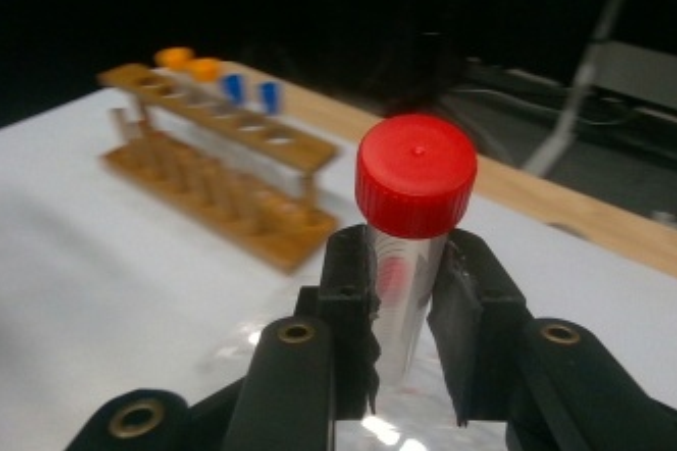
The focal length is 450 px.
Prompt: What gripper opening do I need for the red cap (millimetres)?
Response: Just about 16 mm.

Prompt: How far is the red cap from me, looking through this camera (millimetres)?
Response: 62 mm, roughly.

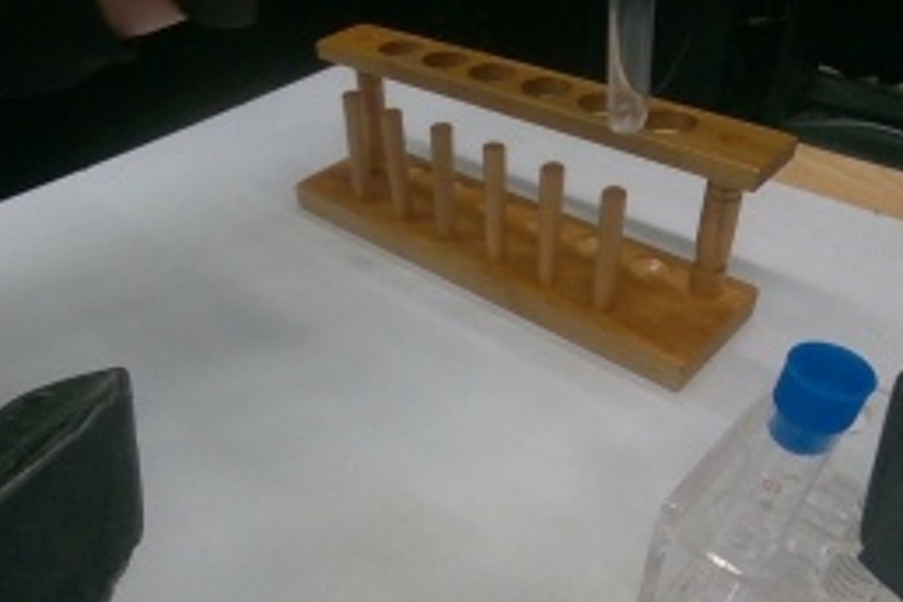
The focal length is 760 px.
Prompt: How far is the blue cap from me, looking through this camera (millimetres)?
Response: 145 mm, roughly.

